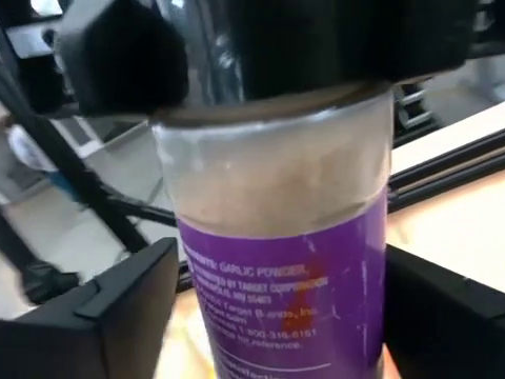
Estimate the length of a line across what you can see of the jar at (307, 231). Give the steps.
Real size: about 3.8 cm
Edge pixels: (180, 231), (384, 231)
Size in the image = 384 - 180 = 204 px
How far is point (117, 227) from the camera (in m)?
0.602
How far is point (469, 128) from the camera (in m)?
0.613
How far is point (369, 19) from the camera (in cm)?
4.7
